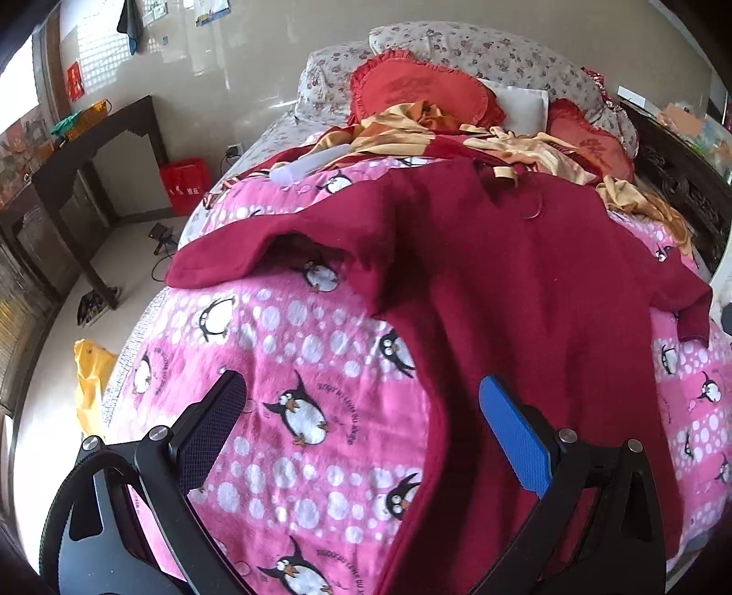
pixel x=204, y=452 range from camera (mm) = 70
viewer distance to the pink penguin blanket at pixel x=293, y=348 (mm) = 238
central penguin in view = yes
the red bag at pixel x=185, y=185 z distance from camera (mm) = 1215
